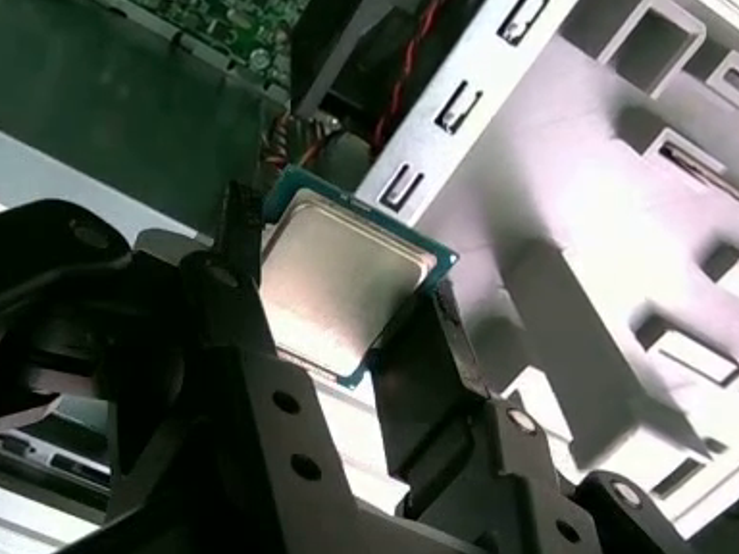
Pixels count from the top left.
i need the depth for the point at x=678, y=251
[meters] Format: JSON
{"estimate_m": 0.394}
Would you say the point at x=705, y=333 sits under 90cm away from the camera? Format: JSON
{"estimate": true}
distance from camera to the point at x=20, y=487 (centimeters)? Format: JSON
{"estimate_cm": 21.8}
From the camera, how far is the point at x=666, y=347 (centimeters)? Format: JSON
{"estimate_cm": 41.0}
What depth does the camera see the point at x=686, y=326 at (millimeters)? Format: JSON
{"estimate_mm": 417}
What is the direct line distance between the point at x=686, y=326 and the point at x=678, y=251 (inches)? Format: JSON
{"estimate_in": 1.8}
